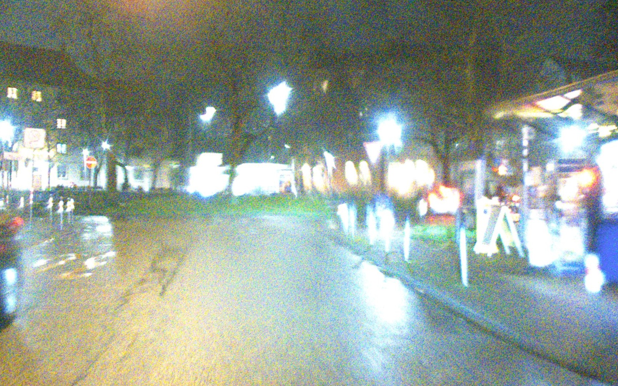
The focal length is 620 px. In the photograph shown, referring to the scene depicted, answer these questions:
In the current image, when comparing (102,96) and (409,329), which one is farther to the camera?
(102,96)

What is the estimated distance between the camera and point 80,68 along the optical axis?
3163 centimetres

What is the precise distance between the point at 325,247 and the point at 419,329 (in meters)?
8.01

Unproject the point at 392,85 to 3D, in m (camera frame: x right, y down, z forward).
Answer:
(3.06, -3.77, 22.92)

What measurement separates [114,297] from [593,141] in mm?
7400

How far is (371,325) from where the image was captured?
6.91m

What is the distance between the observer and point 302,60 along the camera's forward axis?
31117mm

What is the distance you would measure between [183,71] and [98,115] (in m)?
4.95

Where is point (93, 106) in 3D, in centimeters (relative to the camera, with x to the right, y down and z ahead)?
(-1167, -446, 3357)

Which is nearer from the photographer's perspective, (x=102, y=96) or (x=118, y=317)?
(x=118, y=317)

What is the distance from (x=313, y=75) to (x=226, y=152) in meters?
6.19

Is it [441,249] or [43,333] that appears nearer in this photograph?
[43,333]

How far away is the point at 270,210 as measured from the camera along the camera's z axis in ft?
104

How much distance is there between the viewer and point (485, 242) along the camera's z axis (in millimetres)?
13798

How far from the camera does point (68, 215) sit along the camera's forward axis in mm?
20266

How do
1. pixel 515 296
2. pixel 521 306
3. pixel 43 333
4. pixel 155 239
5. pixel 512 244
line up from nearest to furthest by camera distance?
pixel 43 333
pixel 521 306
pixel 515 296
pixel 512 244
pixel 155 239

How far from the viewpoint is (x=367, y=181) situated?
2321 centimetres

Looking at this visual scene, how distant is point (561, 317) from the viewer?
265 inches

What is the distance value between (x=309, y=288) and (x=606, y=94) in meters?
4.93

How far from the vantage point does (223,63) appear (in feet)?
114

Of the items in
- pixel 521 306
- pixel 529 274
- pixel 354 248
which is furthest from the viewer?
pixel 354 248

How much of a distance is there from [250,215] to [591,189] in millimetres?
22942

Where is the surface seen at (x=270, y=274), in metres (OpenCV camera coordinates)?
(-0.65, 1.30, 10.46)
